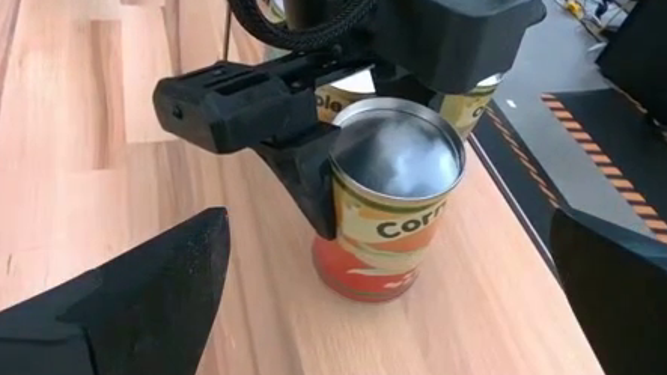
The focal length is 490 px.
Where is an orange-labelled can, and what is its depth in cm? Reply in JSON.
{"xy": [389, 217], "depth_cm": 23.4}
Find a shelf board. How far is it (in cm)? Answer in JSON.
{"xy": [508, 297], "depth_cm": 33.2}
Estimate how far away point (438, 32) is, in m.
0.182
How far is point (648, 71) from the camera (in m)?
2.114
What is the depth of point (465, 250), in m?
0.350
